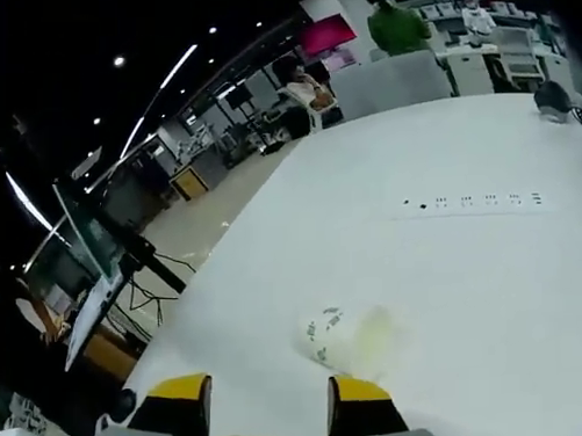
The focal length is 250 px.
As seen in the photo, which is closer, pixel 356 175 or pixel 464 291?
pixel 464 291

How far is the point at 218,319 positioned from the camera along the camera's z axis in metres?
0.39

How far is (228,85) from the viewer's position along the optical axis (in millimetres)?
4797

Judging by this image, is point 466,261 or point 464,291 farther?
point 466,261

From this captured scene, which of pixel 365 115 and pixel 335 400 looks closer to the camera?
pixel 335 400

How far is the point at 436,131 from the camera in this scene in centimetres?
51.9

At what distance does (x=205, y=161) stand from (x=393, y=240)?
458.7cm

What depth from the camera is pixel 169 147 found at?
5.05 m

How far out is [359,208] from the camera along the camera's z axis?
0.44 m

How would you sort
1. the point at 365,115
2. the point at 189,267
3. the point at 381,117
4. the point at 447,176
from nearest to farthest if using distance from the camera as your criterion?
the point at 447,176, the point at 381,117, the point at 365,115, the point at 189,267

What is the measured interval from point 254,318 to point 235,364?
0.265ft

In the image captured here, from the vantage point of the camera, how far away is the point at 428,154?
456mm

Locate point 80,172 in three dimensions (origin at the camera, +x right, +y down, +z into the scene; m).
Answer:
(-3.872, -1.097, 3.300)

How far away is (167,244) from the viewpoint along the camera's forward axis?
353.1 cm

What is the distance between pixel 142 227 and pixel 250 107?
11.745 feet

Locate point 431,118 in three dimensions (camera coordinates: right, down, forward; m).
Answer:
(0.410, -0.306, 0.588)

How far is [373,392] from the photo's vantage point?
78mm

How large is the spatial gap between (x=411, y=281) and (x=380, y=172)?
0.29 metres

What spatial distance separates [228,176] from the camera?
460.0cm

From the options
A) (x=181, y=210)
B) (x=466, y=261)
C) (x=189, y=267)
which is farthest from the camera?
(x=181, y=210)

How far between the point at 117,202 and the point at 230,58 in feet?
13.11

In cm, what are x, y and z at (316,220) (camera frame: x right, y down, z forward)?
(5.0, 0.5, 47.6)

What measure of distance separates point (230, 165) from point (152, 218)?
7.165 ft
